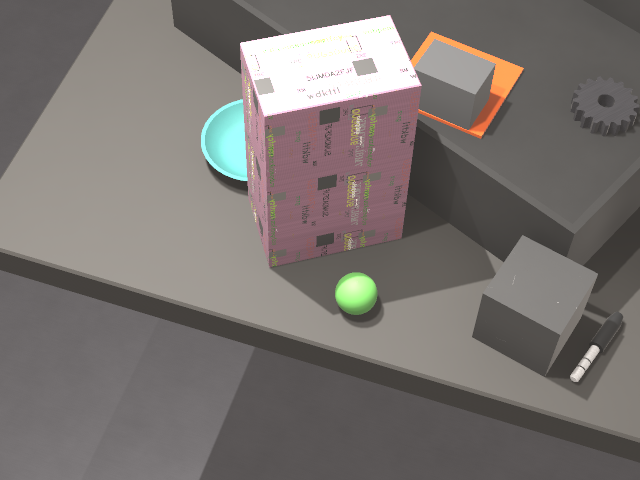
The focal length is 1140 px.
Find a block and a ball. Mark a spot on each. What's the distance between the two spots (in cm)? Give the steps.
Block: pixel (453, 83), depth ~ 83.4 cm
Ball: pixel (356, 293), depth ~ 75.0 cm
Gap across the image ~ 16.7 cm
Depth gap = 83.4 - 75.0 = 8.4 cm
Straight-line distance = sqrt(gap across the image**2 + depth gap**2) = sqrt(16.7**2 + 8.4**2) = 18.7 cm
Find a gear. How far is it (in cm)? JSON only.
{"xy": [600, 115], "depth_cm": 85.9}
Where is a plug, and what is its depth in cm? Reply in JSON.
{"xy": [598, 344], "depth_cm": 75.0}
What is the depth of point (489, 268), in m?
0.796
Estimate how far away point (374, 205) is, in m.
0.766
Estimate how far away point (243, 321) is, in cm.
76.8
